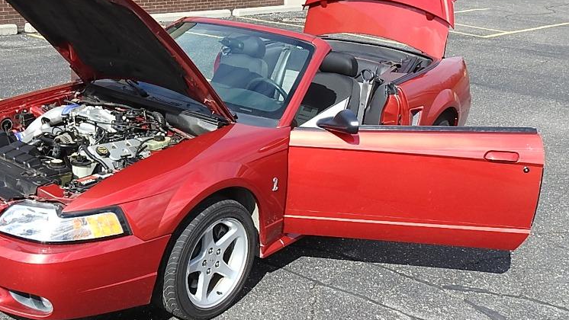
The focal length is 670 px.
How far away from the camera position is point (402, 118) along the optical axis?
4912mm

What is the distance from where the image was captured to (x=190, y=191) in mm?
3202

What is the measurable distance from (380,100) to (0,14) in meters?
9.54

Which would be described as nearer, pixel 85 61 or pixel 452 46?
pixel 85 61

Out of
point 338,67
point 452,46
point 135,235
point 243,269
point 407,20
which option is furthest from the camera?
point 452,46

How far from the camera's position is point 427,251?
464 centimetres

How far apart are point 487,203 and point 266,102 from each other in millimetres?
1368

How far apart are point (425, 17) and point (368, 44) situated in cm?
63

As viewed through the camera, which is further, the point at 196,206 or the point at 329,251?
the point at 329,251

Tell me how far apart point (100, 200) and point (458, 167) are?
1.99 meters

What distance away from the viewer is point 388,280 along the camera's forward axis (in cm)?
418

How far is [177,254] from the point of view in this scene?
324cm

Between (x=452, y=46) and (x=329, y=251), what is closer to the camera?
(x=329, y=251)

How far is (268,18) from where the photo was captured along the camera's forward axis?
52.8 ft

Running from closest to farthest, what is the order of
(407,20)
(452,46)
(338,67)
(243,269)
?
(243,269) < (338,67) < (407,20) < (452,46)

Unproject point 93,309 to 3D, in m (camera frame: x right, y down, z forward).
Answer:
(-0.88, 0.69, 3.03)

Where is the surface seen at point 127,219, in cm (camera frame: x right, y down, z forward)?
(-71, 27, 300)

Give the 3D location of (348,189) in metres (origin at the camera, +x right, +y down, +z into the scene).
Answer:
(0.36, 0.16, 3.82)

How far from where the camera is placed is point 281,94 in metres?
4.00

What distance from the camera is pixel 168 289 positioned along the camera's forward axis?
327 centimetres

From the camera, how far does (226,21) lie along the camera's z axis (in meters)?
4.87

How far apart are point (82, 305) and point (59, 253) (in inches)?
11.3

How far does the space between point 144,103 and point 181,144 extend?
2.38 ft
